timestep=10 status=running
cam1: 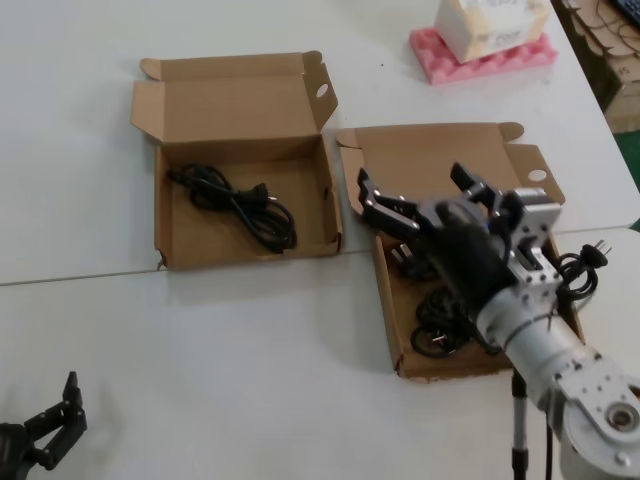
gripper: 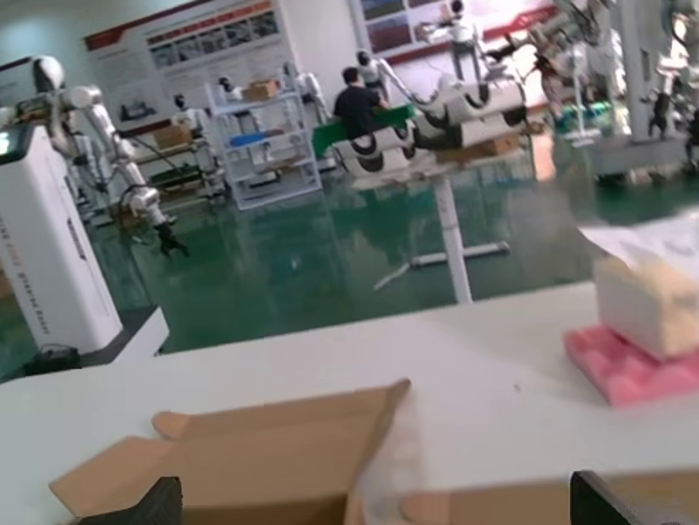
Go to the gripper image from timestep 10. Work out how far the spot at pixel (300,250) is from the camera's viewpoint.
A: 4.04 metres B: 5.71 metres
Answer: A: 4.04 metres
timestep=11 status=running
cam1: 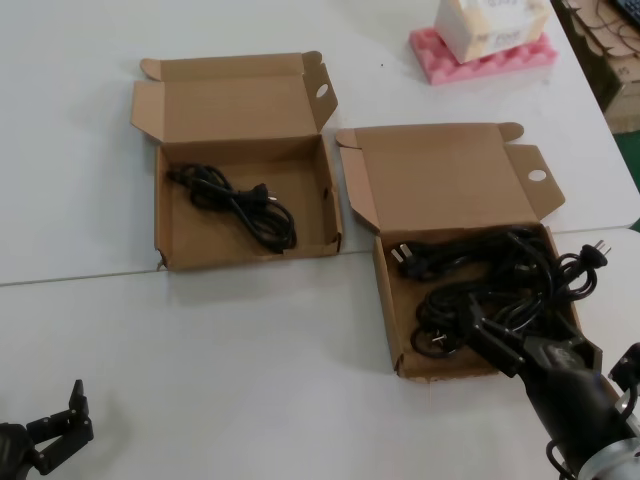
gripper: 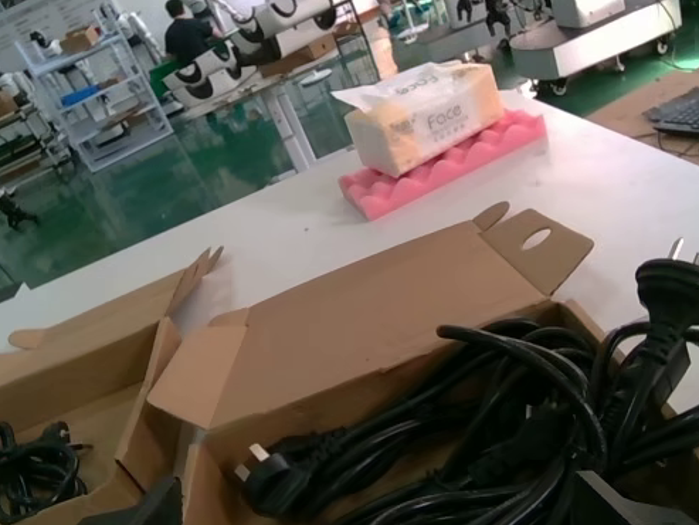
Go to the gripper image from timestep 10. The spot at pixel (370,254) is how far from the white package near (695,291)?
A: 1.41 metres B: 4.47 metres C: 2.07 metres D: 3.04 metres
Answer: D: 3.04 metres
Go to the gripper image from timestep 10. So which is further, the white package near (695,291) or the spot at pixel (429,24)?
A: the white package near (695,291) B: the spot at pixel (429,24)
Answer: B: the spot at pixel (429,24)
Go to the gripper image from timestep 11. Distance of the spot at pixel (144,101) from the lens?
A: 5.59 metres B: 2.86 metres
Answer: A: 5.59 metres
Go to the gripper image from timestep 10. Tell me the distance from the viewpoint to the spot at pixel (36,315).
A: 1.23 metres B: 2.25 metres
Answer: B: 2.25 metres
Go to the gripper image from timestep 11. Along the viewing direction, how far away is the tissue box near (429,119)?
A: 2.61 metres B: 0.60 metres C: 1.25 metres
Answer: B: 0.60 metres
